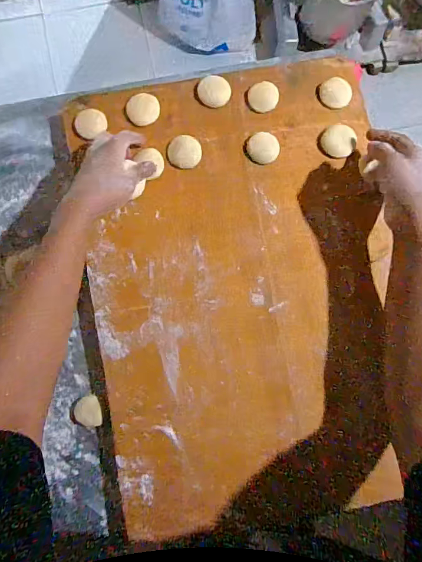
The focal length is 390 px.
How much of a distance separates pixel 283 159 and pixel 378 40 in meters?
1.322

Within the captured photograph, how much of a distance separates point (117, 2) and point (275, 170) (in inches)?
60.64

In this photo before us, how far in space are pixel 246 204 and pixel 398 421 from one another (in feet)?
1.080

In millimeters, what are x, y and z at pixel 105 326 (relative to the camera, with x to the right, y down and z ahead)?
(-138, 60, 514)

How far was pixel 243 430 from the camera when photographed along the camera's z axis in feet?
1.655

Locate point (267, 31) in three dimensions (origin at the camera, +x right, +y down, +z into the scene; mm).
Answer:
(220, -964, 1515)

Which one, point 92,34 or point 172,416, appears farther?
point 92,34

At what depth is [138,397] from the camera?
50.6 centimetres

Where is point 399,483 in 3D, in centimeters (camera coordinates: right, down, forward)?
(20.9, 22.6, 43.6)

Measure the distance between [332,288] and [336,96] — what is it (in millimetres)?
275

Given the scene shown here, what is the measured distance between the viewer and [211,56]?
157.2 centimetres

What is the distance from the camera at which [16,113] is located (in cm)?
57.6

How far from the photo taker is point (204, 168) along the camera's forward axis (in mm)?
549

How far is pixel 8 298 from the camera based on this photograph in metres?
0.568

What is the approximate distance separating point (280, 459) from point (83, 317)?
0.317 meters

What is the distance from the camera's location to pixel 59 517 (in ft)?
1.655

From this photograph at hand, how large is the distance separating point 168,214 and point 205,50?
1292 mm

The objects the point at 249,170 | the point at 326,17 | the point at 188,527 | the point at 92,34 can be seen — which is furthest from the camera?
the point at 92,34

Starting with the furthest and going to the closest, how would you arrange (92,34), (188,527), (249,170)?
(92,34) → (249,170) → (188,527)

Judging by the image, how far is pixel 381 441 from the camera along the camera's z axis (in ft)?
1.505

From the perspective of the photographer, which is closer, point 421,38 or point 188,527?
point 188,527

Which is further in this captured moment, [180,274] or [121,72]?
[121,72]

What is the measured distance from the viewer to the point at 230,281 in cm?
52.9
